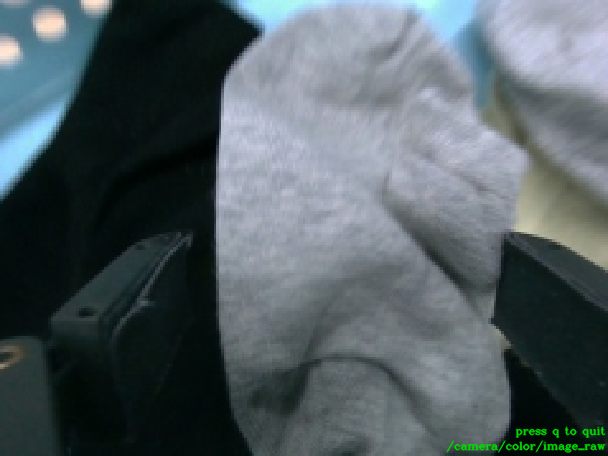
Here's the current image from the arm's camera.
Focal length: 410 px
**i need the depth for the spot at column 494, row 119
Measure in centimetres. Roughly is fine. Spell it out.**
twelve centimetres

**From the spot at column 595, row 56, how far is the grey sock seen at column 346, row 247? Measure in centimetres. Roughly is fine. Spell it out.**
nine centimetres

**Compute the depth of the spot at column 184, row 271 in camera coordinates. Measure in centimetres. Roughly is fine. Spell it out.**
nine centimetres

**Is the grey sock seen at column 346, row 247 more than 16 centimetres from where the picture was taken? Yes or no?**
no

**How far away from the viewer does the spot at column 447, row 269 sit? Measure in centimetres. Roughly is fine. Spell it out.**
ten centimetres

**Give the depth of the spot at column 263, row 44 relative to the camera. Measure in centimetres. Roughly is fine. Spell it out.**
eleven centimetres

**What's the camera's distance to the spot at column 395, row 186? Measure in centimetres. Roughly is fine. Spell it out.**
ten centimetres

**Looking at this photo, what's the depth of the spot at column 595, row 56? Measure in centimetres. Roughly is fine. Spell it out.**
eleven centimetres

